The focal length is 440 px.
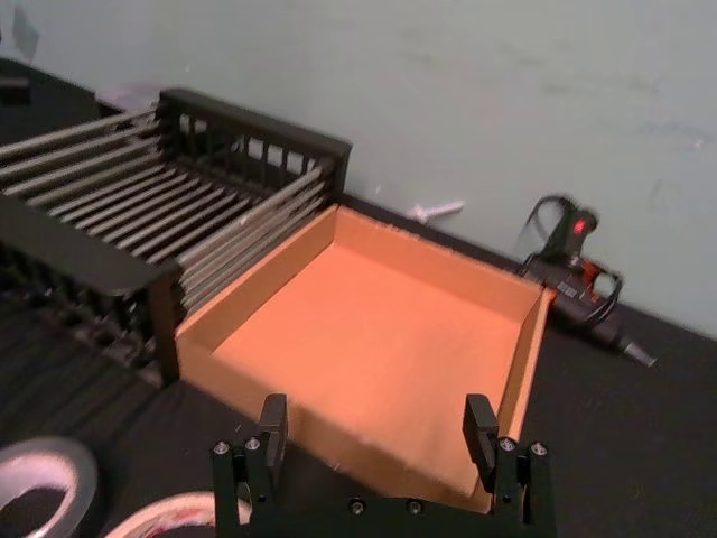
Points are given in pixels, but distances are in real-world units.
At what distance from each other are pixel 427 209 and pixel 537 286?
0.555 feet

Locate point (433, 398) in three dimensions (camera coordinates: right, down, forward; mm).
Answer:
(49, 84, 299)

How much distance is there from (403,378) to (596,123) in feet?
0.907

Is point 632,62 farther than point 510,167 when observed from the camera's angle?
No

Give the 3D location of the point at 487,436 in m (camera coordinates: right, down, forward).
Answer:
(0.047, 0.060, 0.164)

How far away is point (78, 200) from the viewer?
0.397 metres

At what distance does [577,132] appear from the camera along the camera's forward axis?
38.9 centimetres

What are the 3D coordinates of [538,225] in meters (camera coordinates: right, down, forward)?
(0.178, -0.050, 0.443)

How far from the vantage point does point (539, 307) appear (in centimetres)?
34.2

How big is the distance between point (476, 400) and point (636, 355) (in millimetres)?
258

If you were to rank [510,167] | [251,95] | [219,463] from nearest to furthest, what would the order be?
[219,463] → [510,167] → [251,95]

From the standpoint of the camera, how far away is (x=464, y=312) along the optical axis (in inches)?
14.91

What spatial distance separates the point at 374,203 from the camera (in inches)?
20.68

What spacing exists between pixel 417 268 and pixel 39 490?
30.2 centimetres

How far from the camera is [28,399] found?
10.00 inches

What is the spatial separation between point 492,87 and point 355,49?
0.145 metres

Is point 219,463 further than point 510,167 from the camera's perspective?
No

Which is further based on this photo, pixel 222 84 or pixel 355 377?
pixel 222 84

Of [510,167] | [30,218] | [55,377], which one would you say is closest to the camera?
[30,218]

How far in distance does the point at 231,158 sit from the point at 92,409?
29.6 cm

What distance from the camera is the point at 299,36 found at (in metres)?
0.468

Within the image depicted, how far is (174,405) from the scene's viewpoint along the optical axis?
266 mm

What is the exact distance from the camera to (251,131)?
16.60 inches
